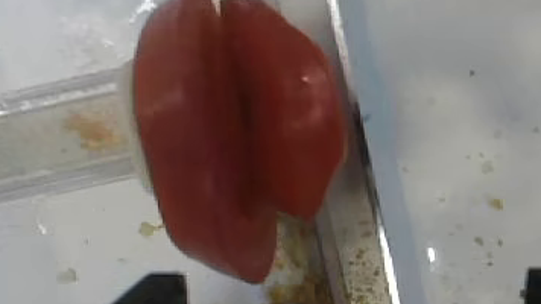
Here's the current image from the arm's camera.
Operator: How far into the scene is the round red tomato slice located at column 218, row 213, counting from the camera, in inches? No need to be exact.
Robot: about 7 inches
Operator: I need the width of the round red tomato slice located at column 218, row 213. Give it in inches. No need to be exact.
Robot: about 1 inch
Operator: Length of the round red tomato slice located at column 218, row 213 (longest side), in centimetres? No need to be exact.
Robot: about 7 centimetres
